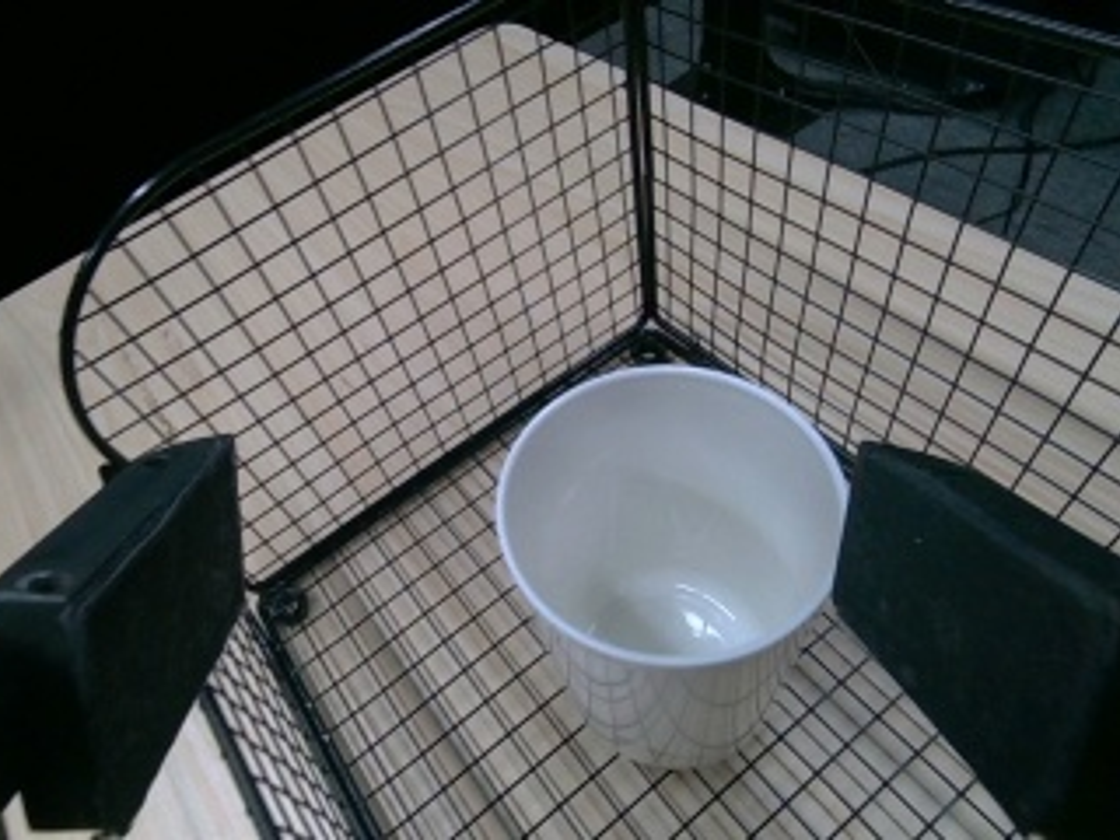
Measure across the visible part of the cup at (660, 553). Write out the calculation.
Real size ≈ 7.0 cm
Endpoints: (503, 466), (803, 633)
Apparent size = √((803 − 503)² + (633 − 466)²) = 343 px
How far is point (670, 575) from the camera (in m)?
0.243
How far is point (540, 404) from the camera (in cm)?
31.8
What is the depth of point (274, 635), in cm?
27.8
